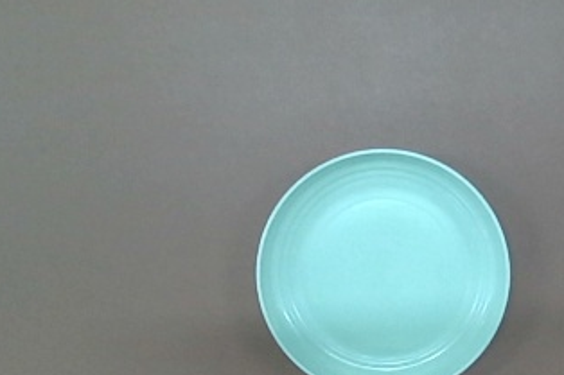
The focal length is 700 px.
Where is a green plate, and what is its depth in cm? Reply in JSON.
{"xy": [385, 259], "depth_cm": 56.2}
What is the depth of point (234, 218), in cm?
56.3
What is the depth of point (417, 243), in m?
0.560
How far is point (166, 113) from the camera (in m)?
0.549
